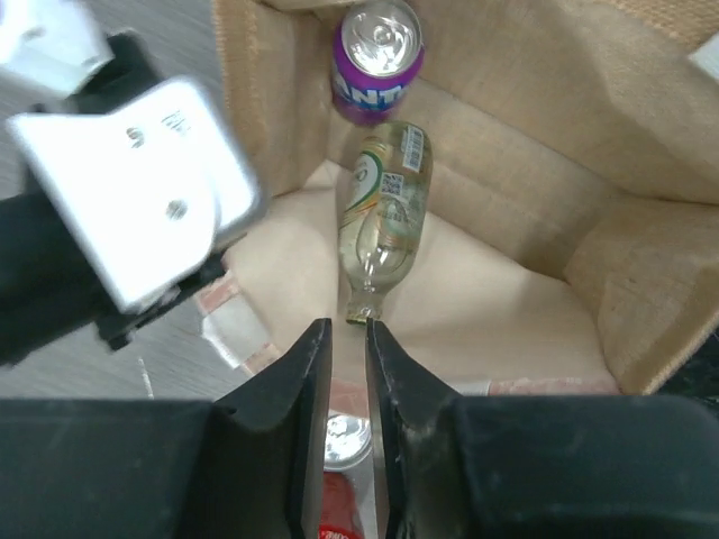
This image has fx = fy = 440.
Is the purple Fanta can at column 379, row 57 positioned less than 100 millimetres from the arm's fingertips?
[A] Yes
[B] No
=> [B] No
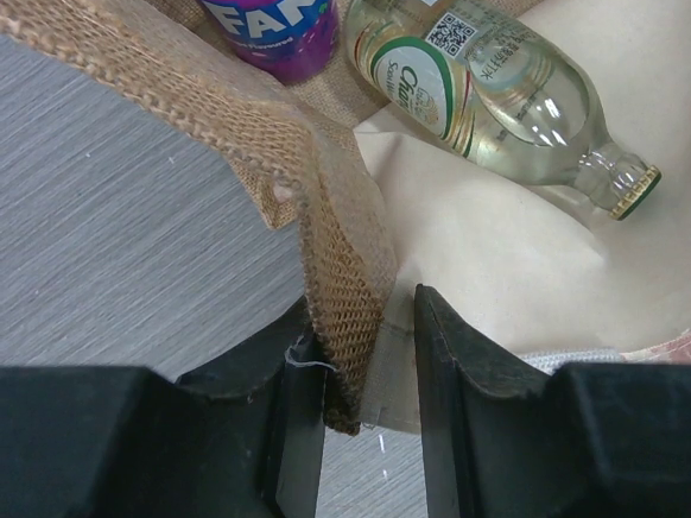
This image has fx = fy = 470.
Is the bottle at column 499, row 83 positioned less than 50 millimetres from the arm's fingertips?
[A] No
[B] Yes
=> [A] No
